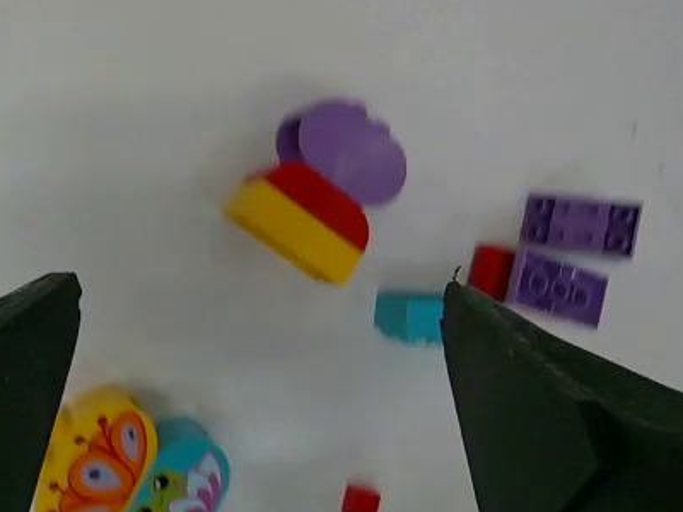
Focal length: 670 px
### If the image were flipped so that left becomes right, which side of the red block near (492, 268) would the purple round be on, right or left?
right

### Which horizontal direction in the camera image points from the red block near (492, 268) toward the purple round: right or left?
left

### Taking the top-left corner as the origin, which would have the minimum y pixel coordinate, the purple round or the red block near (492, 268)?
the purple round

